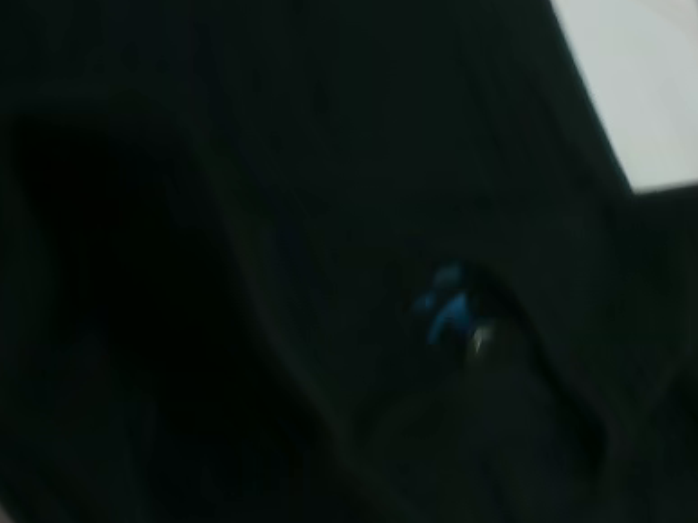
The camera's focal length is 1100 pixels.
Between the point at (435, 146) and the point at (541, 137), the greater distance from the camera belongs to the point at (541, 137).
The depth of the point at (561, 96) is 56 cm.
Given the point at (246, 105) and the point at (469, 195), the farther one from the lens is the point at (469, 195).
